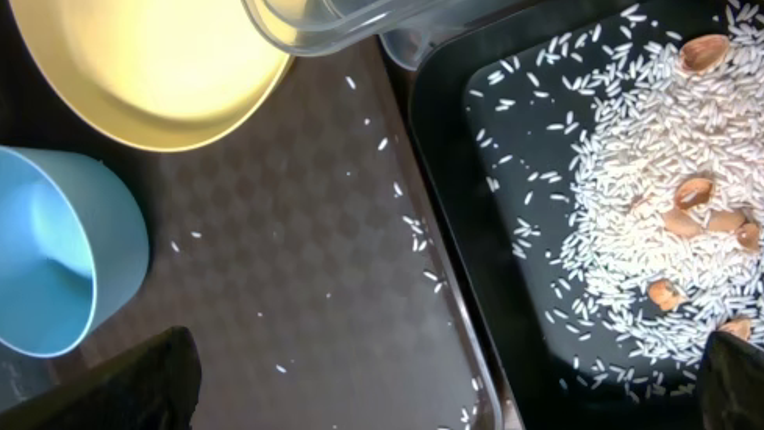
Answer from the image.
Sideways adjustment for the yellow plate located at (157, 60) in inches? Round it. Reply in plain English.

To be in line with the yellow plate, the fingertips should slide 6 in left.

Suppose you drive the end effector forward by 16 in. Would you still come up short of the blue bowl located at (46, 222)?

no

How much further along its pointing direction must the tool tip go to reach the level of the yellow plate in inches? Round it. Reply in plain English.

For the fingertips to be even with the yellow plate, the arm must advance 8 in.

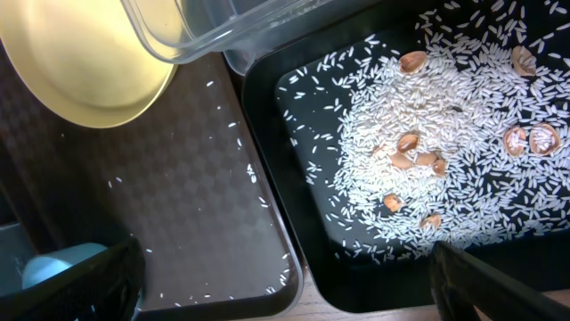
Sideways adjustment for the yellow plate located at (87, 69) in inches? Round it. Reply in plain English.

To be in line with the yellow plate, the fingertips should slide 7 in left.

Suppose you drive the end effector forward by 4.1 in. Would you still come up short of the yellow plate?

yes

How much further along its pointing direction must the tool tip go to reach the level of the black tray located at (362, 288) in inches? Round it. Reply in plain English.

For the fingertips to be even with the black tray located at (362, 288), the arm must advance 3 in.

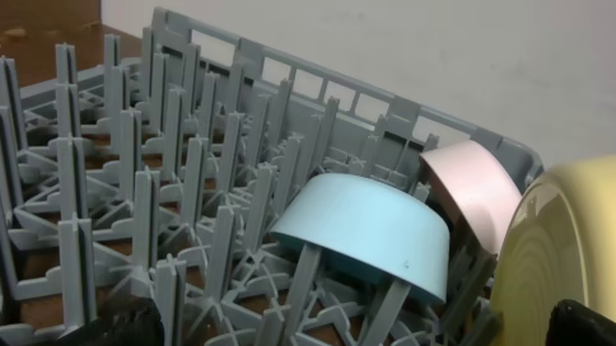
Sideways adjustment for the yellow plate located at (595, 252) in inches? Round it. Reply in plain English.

To be in line with the yellow plate, the fingertips should slide 3 in right.

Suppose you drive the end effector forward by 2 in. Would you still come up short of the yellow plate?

no

